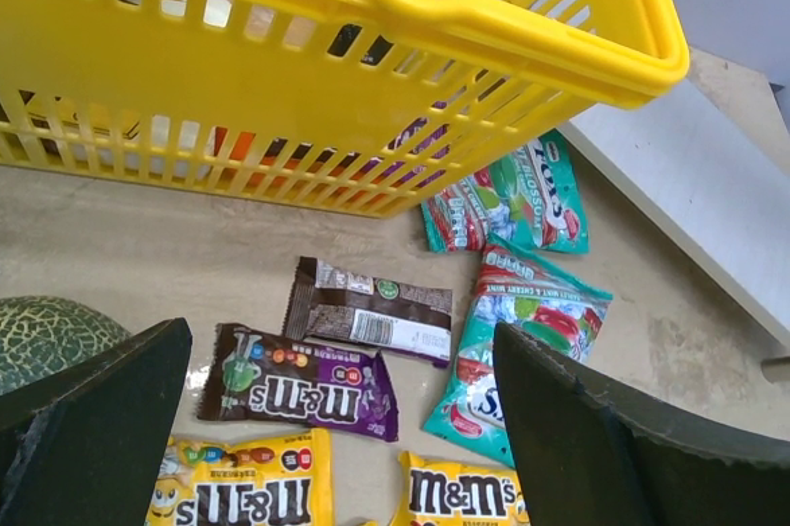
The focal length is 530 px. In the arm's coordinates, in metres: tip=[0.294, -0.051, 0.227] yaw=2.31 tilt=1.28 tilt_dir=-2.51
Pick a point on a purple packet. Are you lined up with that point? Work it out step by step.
Purple packet: at (299, 389)
Where the gripper would land if lowered vertically: (229, 409)
Offset right in the picture ≈ 0.041 m
Offset up in the picture ≈ 0.014 m
Picture right, in the arm's axes = (cos(yaw), sin(yaw)) = (cos(2.31), sin(2.31)) = (-0.674, 0.739)
Picture up, in the arm's axes = (-sin(yaw), cos(yaw)) = (-0.739, -0.674)
Move = offset right * picture right + offset up * picture up = 0.041 * (-0.674, 0.739) + 0.014 * (-0.739, -0.674) = (-0.038, 0.021) m
New position = tip + move = (0.294, -0.051) + (-0.038, 0.021) = (0.256, -0.030) m
Length of the move = sqrt((-0.038)^2 + 0.021^2) = 0.043 m
Lined up (within 0.02 m)? 0.043 >= 0.02, so no
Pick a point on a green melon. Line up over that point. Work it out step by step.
Green melon: at (10, 349)
Where the gripper would land if lowered vertically: (229, 409)
Offset right in the picture ≈ -0.100 m
Offset up in the picture ≈ 0.006 m
Picture right, in the arm's axes = (cos(yaw), sin(yaw)) = (cos(2.31), sin(2.31)) = (-0.674, 0.739)
Picture up, in the arm's axes = (-sin(yaw), cos(yaw)) = (-0.739, -0.674)
Move = offset right * picture right + offset up * picture up = -0.100 * (-0.674, 0.739) + 0.006 * (-0.739, -0.674) = (0.063, -0.078) m
New position = tip + move = (0.294, -0.051) + (0.063, -0.078) = (0.357, -0.129) m
Length of the move = sqrt(0.063^2 + (-0.078)^2) = 0.100 m
Lined up before moving (within 0.02 m)? 0.100 >= 0.02, so no
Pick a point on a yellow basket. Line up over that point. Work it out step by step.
Yellow basket: at (508, 19)
Where the gripper would land if lowered vertically: (229, 409)
Offset right in the picture ≈ 0.049 m
Offset up in the picture ≈ 0.111 m
Picture right, in the arm's axes = (cos(yaw), sin(yaw)) = (cos(2.31), sin(2.31)) = (-0.674, 0.739)
Picture up, in the arm's axes = (-sin(yaw), cos(yaw)) = (-0.739, -0.674)
Move = offset right * picture right + offset up * picture up = 0.049 * (-0.674, 0.739) + 0.111 * (-0.739, -0.674) = (-0.115, -0.039) m
New position = tip + move = (0.294, -0.051) + (-0.115, -0.039) = (0.179, -0.090) m
Length of the move = sqrt((-0.115)^2 + (-0.039)^2) = 0.121 m
Lined up before moving (within 0.02 m)? 0.121 >= 0.02, so no
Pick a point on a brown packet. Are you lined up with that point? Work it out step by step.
Brown packet: at (366, 314)
Where the gripper would land if lowered vertically: (229, 409)
Offset right in the picture ≈ 0.087 m
Offset up in the picture ≈ 0.068 m
Picture right, in the arm's axes = (cos(yaw), sin(yaw)) = (cos(2.31), sin(2.31)) = (-0.674, 0.739)
Picture up, in the arm's axes = (-sin(yaw), cos(yaw)) = (-0.739, -0.674)
Move = offset right * picture right + offset up * picture up = 0.087 * (-0.674, 0.739) + 0.068 * (-0.739, -0.674) = (-0.109, 0.018) m
New position = tip + move = (0.294, -0.051) + (-0.109, 0.018) = (0.185, -0.033) m
Length of the move = sqrt((-0.109)^2 + 0.018^2) = 0.110 m
Lined up (within 0.02 m)? 0.110 >= 0.02, so no
